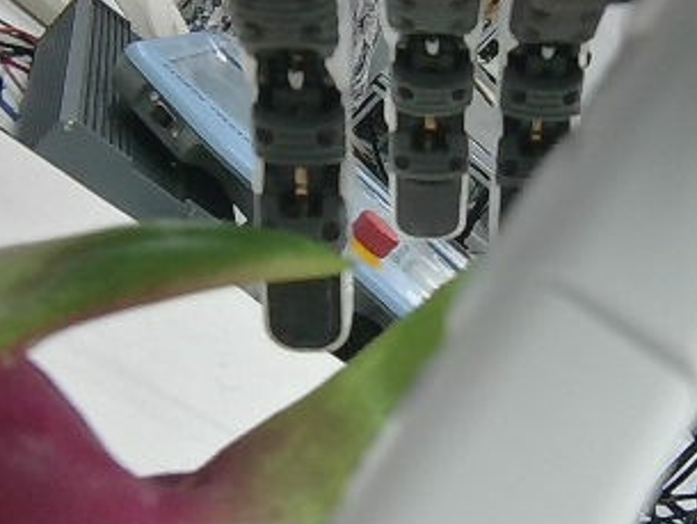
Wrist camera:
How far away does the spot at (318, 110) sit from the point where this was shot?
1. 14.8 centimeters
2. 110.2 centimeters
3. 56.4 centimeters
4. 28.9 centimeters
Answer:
1
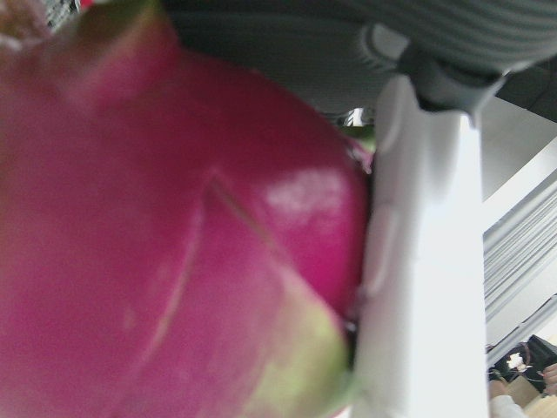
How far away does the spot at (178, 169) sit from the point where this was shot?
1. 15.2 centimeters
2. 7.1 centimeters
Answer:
2
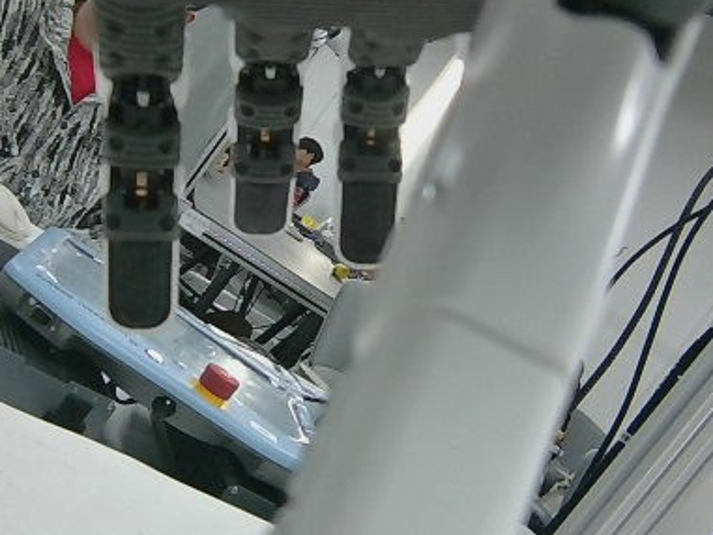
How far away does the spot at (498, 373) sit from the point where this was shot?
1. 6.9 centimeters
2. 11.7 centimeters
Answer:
1
